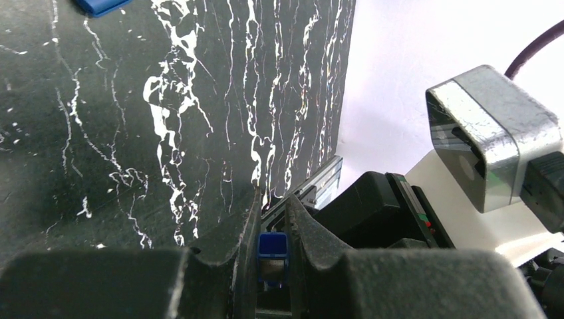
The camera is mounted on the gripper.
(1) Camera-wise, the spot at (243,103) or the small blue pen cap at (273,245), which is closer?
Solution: The small blue pen cap at (273,245)
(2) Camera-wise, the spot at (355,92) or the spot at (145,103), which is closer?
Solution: The spot at (145,103)
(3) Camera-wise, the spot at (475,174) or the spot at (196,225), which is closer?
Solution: The spot at (475,174)
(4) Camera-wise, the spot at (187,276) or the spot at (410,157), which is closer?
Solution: The spot at (187,276)
